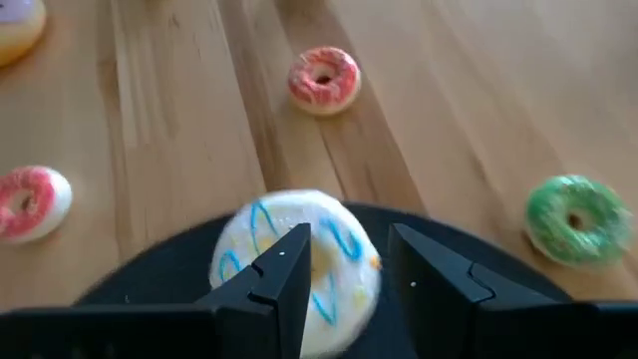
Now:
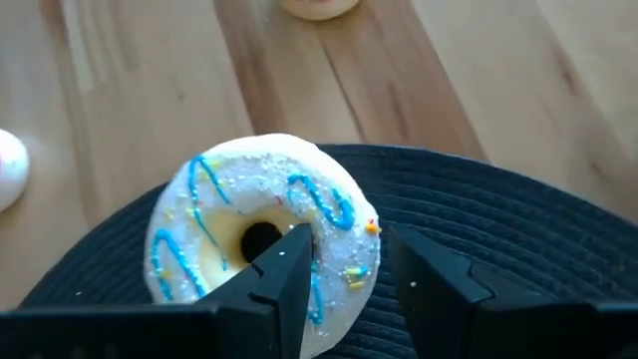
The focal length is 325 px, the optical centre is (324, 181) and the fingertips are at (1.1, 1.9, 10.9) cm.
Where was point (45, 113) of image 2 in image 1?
[91, 161]
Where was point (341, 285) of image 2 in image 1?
[351, 301]
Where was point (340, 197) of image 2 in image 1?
[352, 236]
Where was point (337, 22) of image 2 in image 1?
[332, 119]
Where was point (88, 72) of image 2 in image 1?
[134, 134]
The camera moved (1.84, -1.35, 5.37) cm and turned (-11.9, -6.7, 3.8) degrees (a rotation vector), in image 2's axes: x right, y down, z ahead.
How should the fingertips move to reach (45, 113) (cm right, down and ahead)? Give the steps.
Same point in image 1: (91, 161)
Lens distortion: small
Corrected for the turn = (91, 161) rotated by (11.9, 6.7, -3.8) degrees = (136, 109)
Disparity in x = 136 - 45 = 91 px
Pixels from centre = 136 - 324 = -188 px
Depth = (focal length * move right - pixels from centre * move ahead) / disparity = (325 * 1.84 - (-188) * 5.37) / 91 = (598 - (-1009.56)) / 91 = 1607.56 / 91 = 17.7 cm
Right of the camera: about -15.4 cm
Down from the camera: about -3.8 cm
Offset = (right, down, depth) - fingertips = (-15.4, -3.8, 17.7) - (1.1, 1.9, 10.9) = (-16.5, -5.7, 6.8) cm
Would closing now pinch that exact spot? no
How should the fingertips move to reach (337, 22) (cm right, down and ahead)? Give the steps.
Same point in image 1: (332, 119)
Lens distortion: small
Corrected for the turn = (332, 119) rotated by (11.9, 6.7, -3.8) degrees = (365, 42)
Disparity in x = 365 - 337 = 28 px
Pixels from centre = 365 - 324 = 41 px
Depth = (focal length * move right - pixels from centre * move ahead) / disparity = (325 * 1.84 - 41 * 5.37) / 28 = (598 - 220.17) / 28 = 377.83 / 28 = 13.5 cm
Right of the camera = (x - centre x) * depth / focal length = (337 - 324) * 13.5 / 325 = 0.5 cm
Down from the camera = (y - centre y) * depth / focal length = (22 - 181) * 13.5 / 325 = -6.6 cm
Offset = (right, down, depth) - fingertips = (0.5, -6.6, 13.5) - (1.1, 1.9, 10.9) = (-0.6, -8.5, 2.6) cm
Would closing now pinch that exact spot? no
